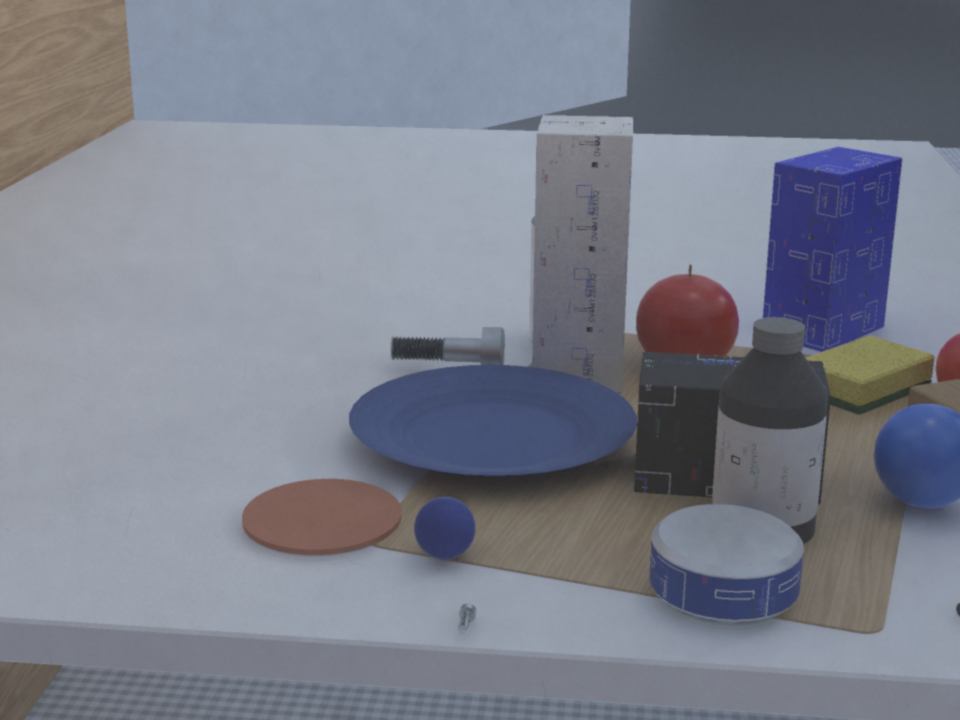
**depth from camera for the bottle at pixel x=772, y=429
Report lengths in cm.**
Around 83 cm.

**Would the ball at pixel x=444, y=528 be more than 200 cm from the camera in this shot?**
No.

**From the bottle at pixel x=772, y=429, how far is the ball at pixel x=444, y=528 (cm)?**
Around 20 cm.

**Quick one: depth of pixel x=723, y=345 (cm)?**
Around 112 cm.

